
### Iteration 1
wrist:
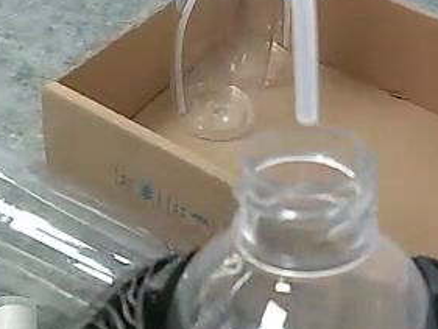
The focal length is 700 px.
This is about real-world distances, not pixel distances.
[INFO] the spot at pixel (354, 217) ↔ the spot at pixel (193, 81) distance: 10in
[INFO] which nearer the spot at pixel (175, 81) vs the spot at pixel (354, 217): The spot at pixel (354, 217)

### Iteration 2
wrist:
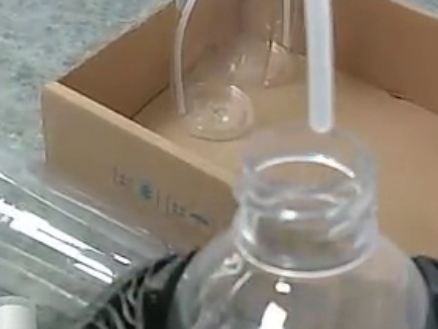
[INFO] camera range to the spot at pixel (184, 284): 4in
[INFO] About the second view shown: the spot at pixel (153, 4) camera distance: 17in
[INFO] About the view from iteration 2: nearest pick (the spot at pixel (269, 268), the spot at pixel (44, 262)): The spot at pixel (269, 268)
